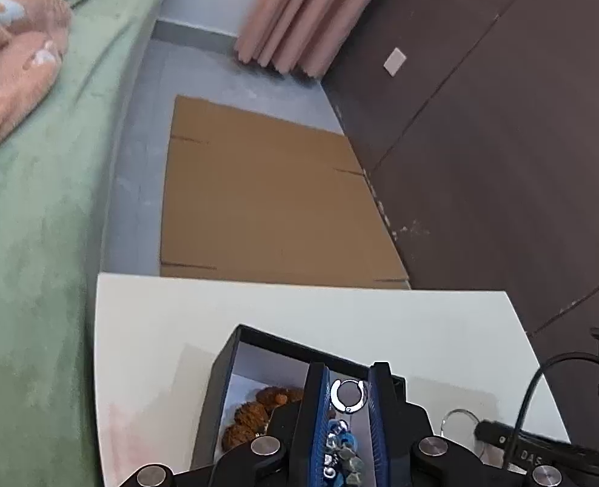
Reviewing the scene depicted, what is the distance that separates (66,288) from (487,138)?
3.056ft

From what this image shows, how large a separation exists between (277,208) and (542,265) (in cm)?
67.3

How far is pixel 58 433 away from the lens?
15.4 centimetres

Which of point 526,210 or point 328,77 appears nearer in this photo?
point 526,210

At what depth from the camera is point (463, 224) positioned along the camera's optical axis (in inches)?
34.90

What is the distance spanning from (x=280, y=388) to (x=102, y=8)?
62.2cm

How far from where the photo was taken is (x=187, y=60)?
51.79 inches

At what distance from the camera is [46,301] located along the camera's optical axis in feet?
0.640

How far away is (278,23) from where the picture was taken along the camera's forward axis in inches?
49.92

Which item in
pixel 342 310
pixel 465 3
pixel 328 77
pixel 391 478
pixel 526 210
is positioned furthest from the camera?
pixel 328 77

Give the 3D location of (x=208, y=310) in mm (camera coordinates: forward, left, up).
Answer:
(239, 60, -43)

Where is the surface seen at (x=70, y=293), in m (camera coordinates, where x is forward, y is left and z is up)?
(0.210, 0.151, -0.029)

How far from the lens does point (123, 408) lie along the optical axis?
0.577 ft

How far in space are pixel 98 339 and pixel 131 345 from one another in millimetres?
21

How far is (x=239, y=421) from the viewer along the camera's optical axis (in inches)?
7.24

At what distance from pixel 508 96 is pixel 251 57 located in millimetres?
999

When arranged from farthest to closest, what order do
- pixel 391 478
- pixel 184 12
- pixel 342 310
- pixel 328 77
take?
pixel 328 77, pixel 184 12, pixel 342 310, pixel 391 478

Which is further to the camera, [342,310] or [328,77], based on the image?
[328,77]

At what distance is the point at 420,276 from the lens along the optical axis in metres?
1.004

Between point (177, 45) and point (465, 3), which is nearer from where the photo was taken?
point (465, 3)

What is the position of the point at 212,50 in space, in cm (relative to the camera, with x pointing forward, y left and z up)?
(143.8, 39.5, 83.4)

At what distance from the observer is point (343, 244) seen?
3.356 feet

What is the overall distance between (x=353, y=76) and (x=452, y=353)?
4.479ft
